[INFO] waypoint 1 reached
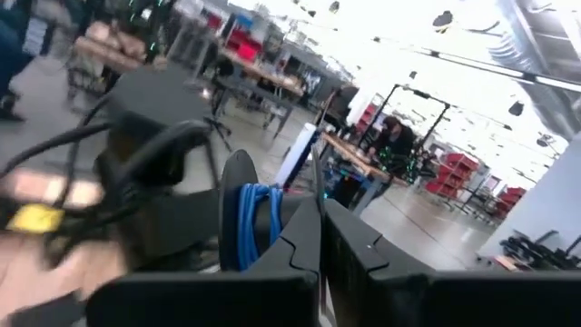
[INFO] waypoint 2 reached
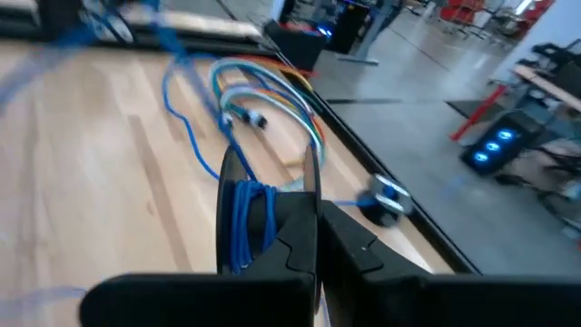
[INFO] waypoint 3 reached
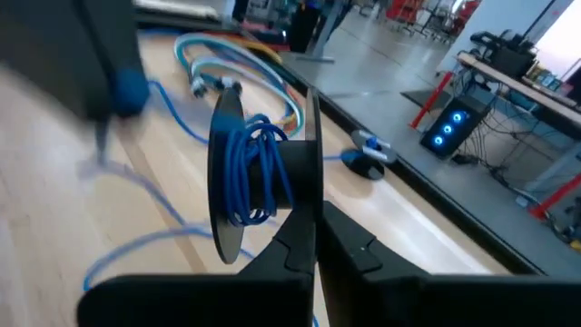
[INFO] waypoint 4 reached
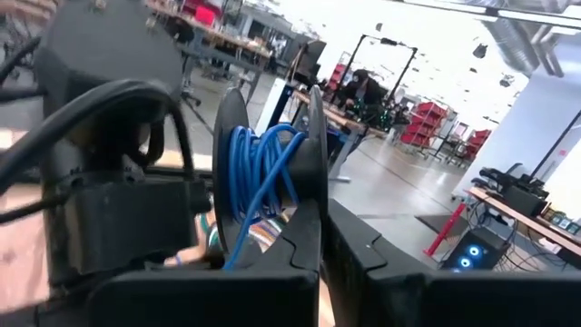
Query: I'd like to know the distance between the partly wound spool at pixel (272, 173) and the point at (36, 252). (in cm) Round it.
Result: ~41 cm
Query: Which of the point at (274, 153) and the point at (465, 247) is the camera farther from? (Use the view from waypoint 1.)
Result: The point at (465, 247)
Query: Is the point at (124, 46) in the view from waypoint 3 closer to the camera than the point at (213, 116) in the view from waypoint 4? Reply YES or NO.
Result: YES
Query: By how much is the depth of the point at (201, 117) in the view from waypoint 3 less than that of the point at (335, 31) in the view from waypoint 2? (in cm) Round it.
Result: 279 cm
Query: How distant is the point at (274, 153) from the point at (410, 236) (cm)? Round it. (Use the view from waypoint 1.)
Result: ~225 cm
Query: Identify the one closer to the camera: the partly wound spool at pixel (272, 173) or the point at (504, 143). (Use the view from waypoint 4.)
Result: The partly wound spool at pixel (272, 173)
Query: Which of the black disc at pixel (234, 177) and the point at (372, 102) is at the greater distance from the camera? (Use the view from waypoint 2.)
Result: The point at (372, 102)
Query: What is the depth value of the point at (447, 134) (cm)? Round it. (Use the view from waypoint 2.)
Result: ~276 cm
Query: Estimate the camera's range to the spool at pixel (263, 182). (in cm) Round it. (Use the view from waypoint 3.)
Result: ~11 cm
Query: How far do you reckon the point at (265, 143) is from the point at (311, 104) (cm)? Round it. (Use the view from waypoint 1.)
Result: ~126 cm
